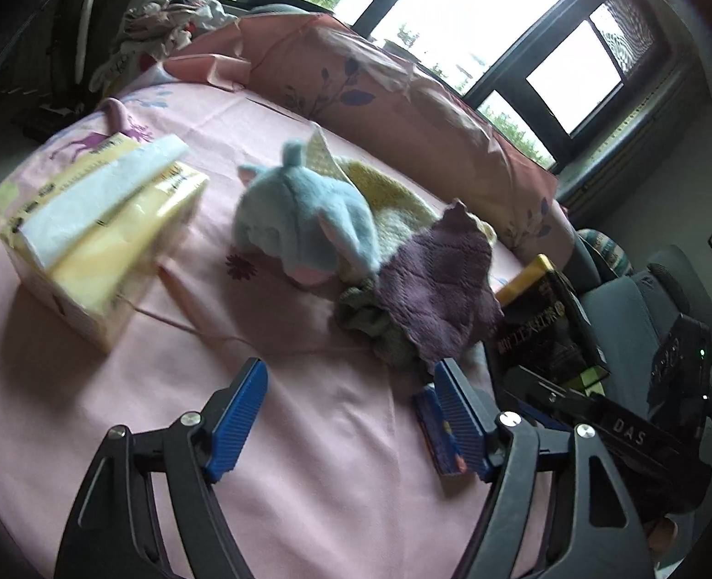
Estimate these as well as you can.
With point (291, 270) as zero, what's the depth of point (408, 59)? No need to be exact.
~0.77 metres
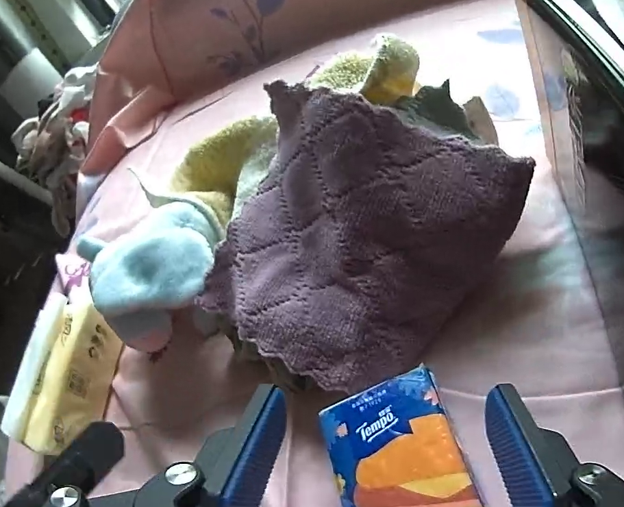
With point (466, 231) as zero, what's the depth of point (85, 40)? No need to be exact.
~0.91 metres
